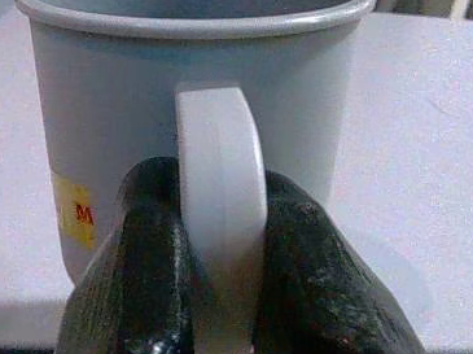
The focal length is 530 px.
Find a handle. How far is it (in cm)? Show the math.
Location: (219, 151)
Endpoints: (184, 224), (266, 220)
Size in the image = √((266 - 184)² + (224 - 220)²) = 82 px
Real size ≈ 1.1 cm
Distance = focal length · real size / size in the image = 530 · 1.1 / 82 = 7.1 cm
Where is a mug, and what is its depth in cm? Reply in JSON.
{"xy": [211, 66], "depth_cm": 9.5}
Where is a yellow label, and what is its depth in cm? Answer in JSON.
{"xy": [73, 201], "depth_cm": 13.1}
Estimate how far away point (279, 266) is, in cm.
6.6
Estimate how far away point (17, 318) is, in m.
0.202
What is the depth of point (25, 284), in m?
0.218
